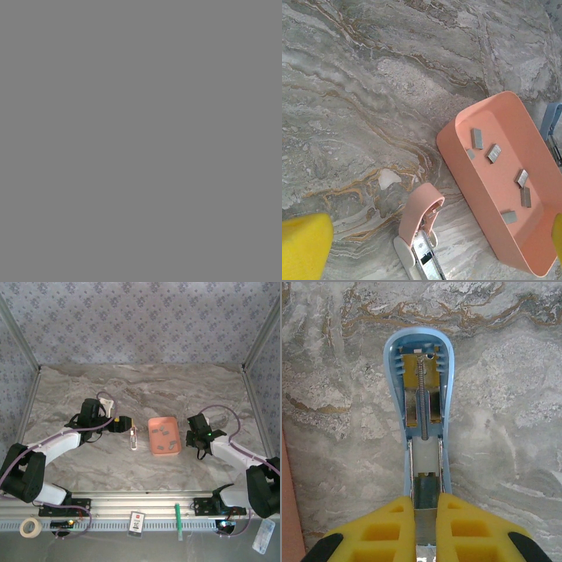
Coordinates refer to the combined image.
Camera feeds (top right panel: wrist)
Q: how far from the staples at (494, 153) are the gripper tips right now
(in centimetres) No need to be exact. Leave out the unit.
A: 21
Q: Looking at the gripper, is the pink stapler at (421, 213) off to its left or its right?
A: left
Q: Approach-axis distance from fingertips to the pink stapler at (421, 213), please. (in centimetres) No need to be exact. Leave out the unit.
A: 4
